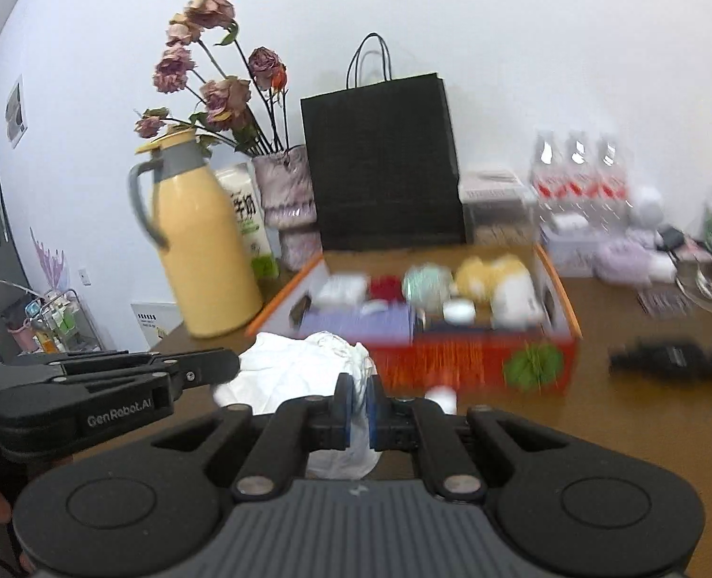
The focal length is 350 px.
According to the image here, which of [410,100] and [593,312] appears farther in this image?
[410,100]

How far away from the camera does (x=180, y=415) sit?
0.36m

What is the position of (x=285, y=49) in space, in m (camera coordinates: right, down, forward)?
(-0.147, -0.493, 0.594)

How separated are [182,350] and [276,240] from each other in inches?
12.43

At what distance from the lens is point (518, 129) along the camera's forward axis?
0.53 meters

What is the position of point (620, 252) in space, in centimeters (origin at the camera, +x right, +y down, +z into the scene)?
(39.7, -5.7, 41.9)

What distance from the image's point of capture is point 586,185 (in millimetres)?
491

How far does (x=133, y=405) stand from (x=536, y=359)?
28.6 cm

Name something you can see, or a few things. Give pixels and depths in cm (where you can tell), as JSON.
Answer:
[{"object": "black paper bag", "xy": [381, 170], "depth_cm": 55.5}, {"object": "white cloth bag", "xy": [310, 368]}, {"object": "yellow jug", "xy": [196, 245], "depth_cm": 46.4}, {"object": "orange box", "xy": [471, 359], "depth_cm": 28.8}]

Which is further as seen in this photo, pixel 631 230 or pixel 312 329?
pixel 631 230

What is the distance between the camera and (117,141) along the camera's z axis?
2.806 ft

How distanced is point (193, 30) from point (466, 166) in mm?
557

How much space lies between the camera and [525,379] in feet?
0.92

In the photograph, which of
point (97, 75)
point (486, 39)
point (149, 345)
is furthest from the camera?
point (149, 345)

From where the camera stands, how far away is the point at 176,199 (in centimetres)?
44.0

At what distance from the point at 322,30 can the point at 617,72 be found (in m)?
0.56

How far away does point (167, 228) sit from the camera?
17.46 inches

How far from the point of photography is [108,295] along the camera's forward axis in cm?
124.0
